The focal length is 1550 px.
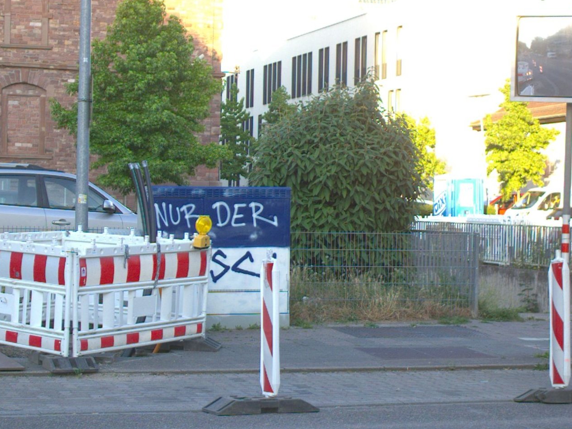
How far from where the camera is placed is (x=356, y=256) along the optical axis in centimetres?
2084

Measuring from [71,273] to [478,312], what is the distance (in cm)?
650

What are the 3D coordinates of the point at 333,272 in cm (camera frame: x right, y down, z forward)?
(64, 77, 2093)

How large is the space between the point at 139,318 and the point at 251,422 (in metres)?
3.73

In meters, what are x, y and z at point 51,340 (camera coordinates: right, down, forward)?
(-2.15, 1.14, 14.13)

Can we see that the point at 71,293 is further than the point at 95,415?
Yes

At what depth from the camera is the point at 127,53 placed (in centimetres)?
4738

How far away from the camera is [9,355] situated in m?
14.1

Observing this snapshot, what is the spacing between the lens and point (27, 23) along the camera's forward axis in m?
53.6

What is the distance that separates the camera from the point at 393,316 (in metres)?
18.6

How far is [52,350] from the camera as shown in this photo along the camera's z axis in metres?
14.1

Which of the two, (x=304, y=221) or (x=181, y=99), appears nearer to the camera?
(x=304, y=221)

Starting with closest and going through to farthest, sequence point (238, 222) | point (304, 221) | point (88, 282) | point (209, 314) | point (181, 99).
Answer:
point (88, 282), point (209, 314), point (238, 222), point (304, 221), point (181, 99)

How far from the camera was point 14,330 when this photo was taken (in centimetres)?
1464

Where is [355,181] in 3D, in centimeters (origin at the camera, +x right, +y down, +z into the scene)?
(91, -43, 2024)

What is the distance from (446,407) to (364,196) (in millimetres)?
8497

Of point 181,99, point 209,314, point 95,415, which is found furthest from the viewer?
point 181,99

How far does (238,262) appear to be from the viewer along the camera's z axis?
58.0ft

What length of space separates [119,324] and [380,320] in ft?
15.2

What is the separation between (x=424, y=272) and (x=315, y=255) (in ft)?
5.08

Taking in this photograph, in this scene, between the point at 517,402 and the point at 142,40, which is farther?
the point at 142,40

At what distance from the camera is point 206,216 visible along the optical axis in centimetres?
1757

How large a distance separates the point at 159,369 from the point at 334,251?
22.5 ft
